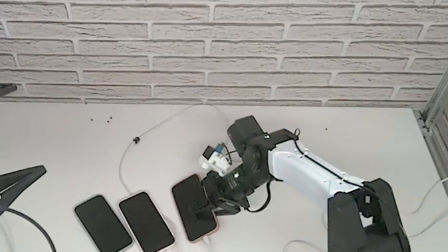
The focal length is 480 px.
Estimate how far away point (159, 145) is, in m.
1.18
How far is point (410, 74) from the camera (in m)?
1.17
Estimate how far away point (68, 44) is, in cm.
110.8
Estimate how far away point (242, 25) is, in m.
1.07
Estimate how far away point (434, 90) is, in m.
1.21
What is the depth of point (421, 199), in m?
1.07
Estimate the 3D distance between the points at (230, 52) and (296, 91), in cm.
21.8
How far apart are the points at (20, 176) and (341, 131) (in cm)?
90.6
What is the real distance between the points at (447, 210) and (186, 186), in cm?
57.1
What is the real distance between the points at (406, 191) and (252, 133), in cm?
42.6
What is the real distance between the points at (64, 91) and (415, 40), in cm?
84.4
